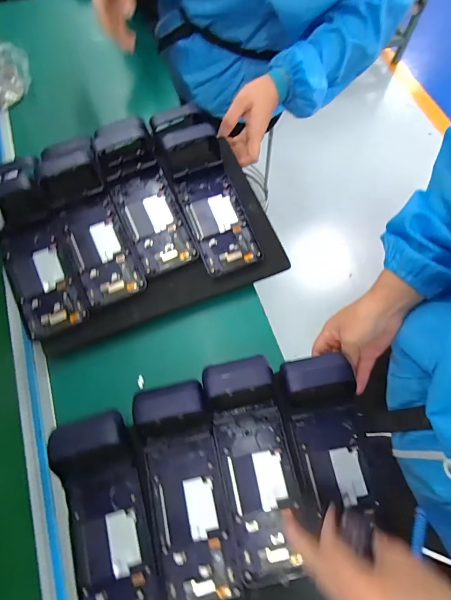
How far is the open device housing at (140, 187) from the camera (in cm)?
49.6
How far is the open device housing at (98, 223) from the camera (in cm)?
47.9
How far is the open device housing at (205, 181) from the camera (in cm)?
49.9
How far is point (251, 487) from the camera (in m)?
0.361
